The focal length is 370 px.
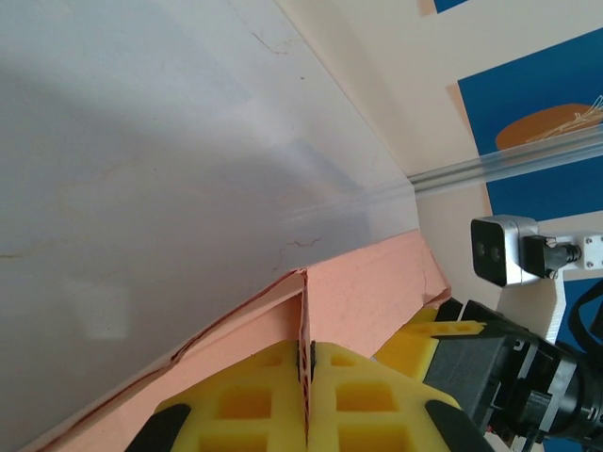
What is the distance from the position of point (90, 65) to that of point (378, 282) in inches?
6.38

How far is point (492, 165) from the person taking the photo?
0.71 meters

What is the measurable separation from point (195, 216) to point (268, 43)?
190 mm

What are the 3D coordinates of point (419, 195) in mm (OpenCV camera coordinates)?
(249, -64, 783)

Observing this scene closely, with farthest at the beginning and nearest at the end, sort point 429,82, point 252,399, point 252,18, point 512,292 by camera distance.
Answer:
point 429,82 → point 252,18 → point 512,292 → point 252,399

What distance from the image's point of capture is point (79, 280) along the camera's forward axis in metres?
0.14

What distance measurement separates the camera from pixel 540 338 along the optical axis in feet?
0.69

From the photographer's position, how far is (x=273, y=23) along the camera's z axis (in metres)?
0.33

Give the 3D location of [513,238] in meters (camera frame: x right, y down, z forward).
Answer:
(0.127, 0.008, 0.221)

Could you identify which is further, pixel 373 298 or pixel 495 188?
pixel 495 188

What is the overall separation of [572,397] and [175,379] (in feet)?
0.73

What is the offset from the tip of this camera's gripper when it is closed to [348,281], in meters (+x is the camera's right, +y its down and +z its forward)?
(0.018, -0.012, 0.062)

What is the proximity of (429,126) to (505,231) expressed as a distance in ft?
1.41

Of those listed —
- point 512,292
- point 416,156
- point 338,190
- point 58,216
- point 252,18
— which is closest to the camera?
point 58,216

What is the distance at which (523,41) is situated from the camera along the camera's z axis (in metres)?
0.45

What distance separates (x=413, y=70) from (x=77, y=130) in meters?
0.44

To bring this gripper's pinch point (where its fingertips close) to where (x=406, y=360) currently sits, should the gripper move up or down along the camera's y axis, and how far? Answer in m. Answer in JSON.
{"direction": "down", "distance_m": 0.036}

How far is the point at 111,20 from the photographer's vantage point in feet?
0.58

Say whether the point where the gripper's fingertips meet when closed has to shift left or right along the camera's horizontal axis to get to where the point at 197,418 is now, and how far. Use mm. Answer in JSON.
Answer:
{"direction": "left", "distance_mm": 18}

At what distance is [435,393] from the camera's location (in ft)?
0.22

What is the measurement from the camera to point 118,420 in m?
0.13

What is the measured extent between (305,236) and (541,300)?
0.549ft

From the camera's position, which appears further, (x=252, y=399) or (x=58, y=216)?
(x=58, y=216)

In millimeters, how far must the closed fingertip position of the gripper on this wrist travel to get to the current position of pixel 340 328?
53

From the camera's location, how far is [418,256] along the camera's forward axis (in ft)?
0.70

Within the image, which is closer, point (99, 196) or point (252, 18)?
point (99, 196)

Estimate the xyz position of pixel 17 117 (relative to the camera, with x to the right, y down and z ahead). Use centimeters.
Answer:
(-10.3, -3.9, 13.2)
